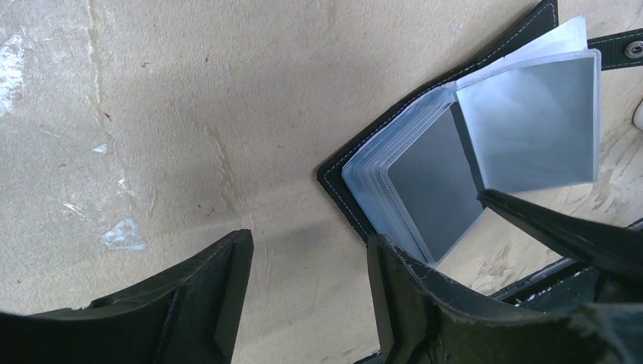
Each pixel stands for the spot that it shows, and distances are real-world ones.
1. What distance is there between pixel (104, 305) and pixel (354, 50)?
0.133 metres
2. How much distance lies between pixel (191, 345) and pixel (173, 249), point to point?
0.086 metres
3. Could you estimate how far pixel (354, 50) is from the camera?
0.149 metres
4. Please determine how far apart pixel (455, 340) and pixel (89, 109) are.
0.138 metres
